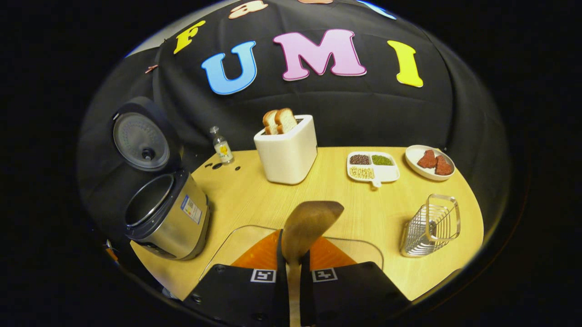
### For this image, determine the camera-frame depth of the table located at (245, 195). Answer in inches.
About 15.6 inches.

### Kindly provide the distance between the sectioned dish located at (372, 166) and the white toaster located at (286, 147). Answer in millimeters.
About 262 millimeters apart.

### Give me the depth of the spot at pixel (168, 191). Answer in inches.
Looks like 8.1 inches.

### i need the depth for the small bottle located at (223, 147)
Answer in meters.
About 0.542 meters from the camera.

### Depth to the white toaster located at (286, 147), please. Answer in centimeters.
33.7 centimeters.

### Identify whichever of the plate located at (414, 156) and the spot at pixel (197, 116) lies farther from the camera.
Farther: the spot at pixel (197, 116)

